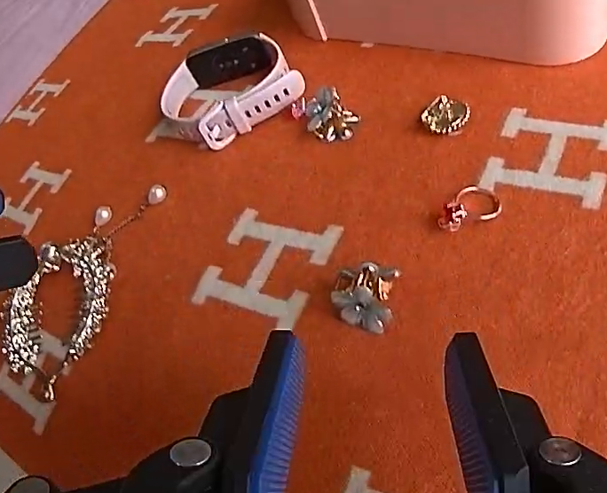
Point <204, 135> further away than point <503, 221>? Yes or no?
Yes.
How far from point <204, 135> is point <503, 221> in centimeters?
13.8 cm.
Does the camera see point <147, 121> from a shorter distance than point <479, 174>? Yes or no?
No.
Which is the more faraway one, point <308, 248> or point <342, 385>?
Point <308, 248>.
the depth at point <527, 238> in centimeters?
17.3 cm.
